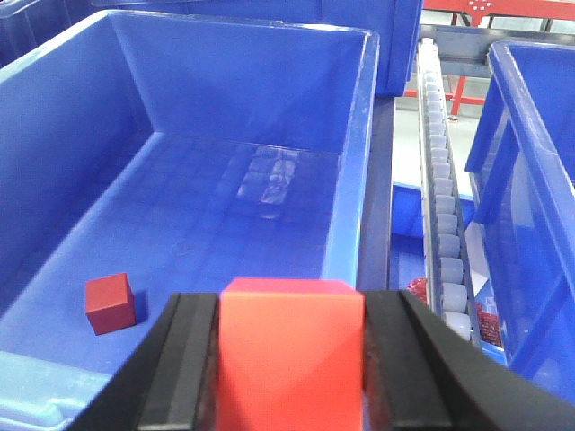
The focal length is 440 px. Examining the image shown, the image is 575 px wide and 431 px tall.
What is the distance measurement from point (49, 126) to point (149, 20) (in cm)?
18.8

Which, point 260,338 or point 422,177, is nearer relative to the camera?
point 260,338

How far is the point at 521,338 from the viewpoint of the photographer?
0.37 m

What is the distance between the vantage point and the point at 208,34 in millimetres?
559

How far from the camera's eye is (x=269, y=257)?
47.4cm

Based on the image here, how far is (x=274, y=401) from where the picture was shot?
0.10m

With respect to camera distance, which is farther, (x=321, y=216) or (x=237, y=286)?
(x=321, y=216)

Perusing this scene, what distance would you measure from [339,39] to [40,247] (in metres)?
0.41

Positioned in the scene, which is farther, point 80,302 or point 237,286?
point 80,302

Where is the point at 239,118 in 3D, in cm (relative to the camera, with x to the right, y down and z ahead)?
(-6.7, -11.6, 62.0)

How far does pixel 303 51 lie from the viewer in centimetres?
54.7

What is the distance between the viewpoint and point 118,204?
537 millimetres

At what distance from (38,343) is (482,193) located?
471mm

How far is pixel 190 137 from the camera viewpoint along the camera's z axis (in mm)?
651

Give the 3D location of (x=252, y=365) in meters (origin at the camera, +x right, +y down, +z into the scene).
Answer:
(-0.008, 0.036, 0.099)

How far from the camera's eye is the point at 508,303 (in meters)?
0.41

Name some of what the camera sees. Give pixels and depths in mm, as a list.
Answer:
- roller conveyor (441, 198): 576 mm
- blue bin (356, 162): 331 mm
- red cube (293, 350): 98 mm

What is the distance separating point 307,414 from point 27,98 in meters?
0.46
